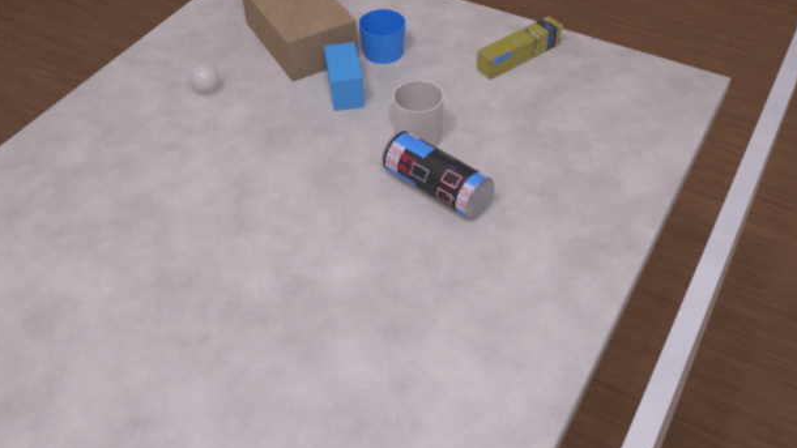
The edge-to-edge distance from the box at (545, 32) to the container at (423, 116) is 5 inches.
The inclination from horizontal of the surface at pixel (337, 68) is 0 degrees.
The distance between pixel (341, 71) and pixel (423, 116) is 6 inches.
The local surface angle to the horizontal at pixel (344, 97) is 90 degrees.
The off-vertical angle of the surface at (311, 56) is 0 degrees.
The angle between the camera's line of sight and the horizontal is 47 degrees.
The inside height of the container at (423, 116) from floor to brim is 2 inches.
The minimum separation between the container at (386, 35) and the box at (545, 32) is 4 inches.
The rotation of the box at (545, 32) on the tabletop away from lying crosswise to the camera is 37 degrees.
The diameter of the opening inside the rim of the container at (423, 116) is 2 inches.
